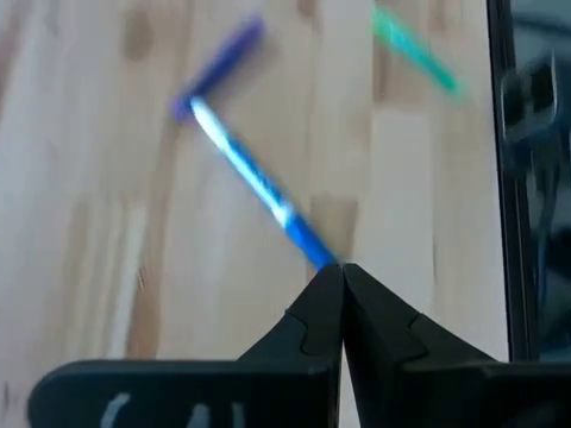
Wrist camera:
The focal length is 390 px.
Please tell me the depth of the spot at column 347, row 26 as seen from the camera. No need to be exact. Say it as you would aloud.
Twenty-eight centimetres.
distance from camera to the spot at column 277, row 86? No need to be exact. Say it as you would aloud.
Twenty-six centimetres.
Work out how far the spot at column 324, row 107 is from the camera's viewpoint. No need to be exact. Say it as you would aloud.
Twenty-six centimetres.
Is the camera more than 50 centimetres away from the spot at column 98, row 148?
No.
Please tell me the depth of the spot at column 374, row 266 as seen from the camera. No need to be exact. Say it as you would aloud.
Twenty-four centimetres.
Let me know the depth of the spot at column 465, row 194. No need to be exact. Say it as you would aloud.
Twenty-six centimetres.
